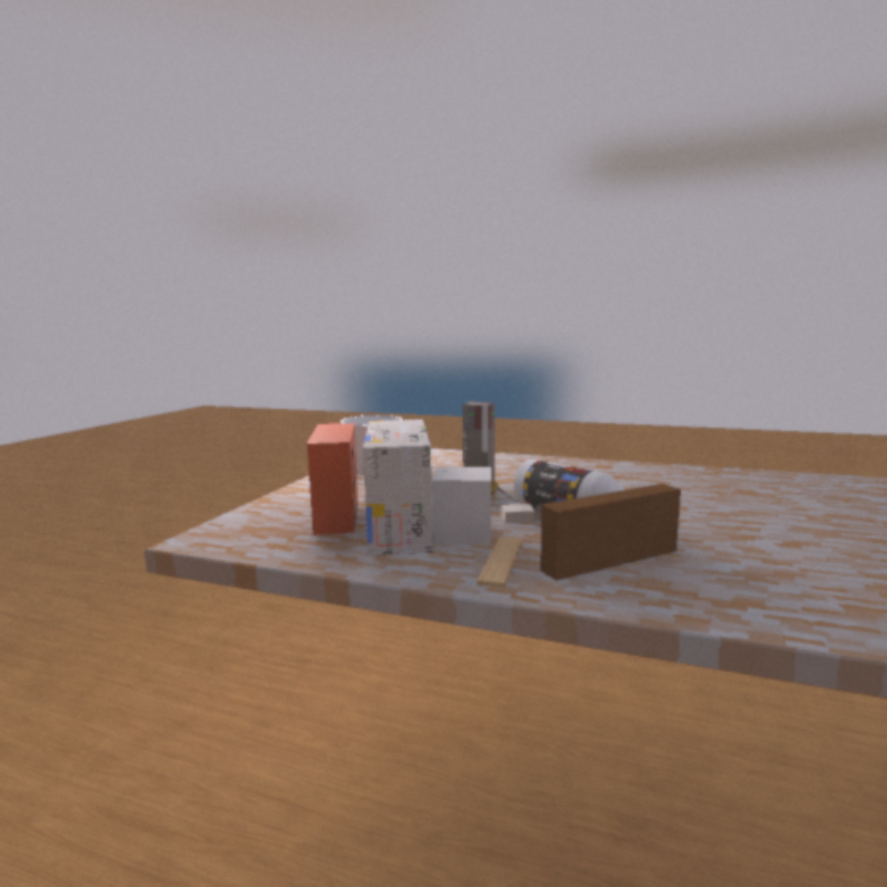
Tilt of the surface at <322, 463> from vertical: 0 deg
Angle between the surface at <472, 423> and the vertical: 0 deg
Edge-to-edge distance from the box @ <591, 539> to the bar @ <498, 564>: 3 cm
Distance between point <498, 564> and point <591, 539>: 10 cm
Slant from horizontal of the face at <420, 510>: 90 deg
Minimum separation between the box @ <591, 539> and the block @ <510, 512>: 13 cm
